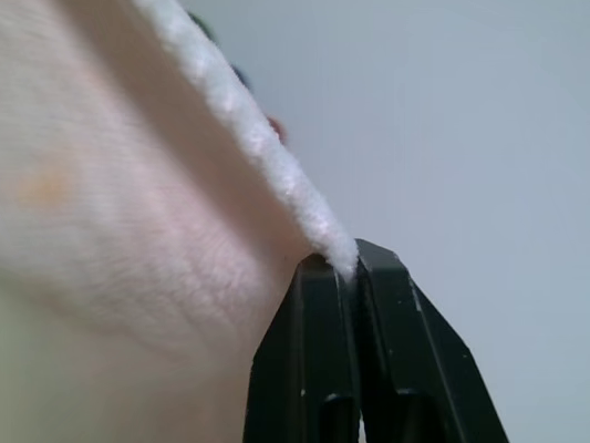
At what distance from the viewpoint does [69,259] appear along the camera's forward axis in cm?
10.8

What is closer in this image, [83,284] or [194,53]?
[194,53]

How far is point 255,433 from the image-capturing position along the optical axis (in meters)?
0.060

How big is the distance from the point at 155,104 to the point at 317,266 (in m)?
0.045

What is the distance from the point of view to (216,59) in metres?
0.075

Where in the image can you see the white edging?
(240,116)

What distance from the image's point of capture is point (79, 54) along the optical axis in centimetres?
8.9

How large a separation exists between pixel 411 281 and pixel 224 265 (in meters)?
0.045

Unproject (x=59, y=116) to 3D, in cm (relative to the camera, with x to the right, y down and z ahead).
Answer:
(-5.3, -2.3, 9.8)

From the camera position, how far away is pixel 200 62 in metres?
0.074

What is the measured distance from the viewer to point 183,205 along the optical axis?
3.90 inches

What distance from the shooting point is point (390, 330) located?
0.218ft

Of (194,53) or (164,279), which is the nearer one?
(194,53)

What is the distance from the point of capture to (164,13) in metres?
0.073

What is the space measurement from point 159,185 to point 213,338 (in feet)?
0.128

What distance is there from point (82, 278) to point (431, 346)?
0.085 meters

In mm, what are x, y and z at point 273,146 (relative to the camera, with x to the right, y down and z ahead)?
(-4, -13, 75)
